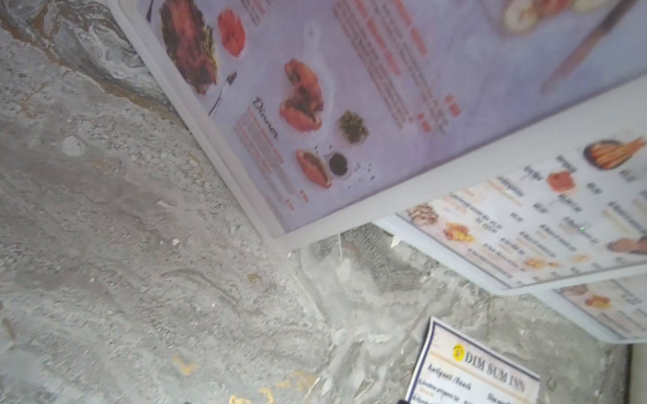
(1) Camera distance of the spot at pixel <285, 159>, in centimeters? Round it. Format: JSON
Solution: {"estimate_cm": 16}
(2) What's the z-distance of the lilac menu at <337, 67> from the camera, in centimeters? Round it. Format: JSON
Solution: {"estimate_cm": 13}
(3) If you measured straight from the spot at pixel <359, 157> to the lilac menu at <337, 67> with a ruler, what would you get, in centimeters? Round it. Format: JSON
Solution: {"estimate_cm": 4}
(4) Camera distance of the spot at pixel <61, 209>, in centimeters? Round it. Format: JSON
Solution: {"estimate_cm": 15}
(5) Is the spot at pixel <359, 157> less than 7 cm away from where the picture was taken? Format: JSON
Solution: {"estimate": false}
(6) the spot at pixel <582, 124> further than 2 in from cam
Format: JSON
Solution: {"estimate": true}
